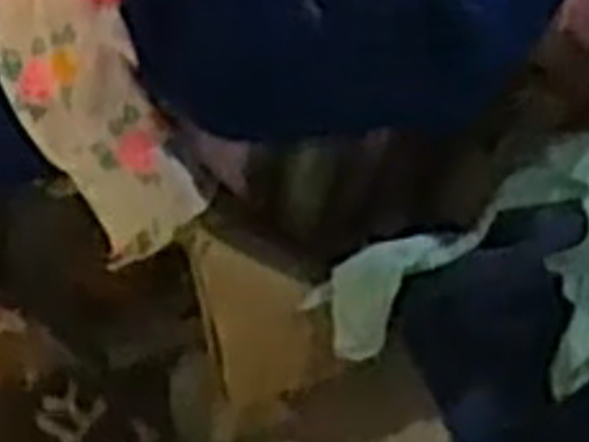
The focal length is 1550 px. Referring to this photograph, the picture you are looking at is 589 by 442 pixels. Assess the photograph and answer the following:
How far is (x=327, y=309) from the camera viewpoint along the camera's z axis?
547 millimetres

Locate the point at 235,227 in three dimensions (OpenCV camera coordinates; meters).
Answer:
(-0.021, 0.002, 0.555)

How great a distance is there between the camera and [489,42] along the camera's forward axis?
52.9cm

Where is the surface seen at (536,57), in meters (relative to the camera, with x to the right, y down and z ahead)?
(0.083, -0.056, 0.556)

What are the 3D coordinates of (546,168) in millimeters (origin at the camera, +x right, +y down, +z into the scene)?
(90, -19, 576)

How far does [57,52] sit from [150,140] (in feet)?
0.168

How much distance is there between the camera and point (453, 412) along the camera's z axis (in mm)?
592

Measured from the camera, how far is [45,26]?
0.535 m

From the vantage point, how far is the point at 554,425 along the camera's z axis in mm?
583

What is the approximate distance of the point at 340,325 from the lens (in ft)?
1.795

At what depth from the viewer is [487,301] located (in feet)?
1.948

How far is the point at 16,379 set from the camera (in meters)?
0.566

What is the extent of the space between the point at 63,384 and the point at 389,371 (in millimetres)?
125

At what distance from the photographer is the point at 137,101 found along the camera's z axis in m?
0.520
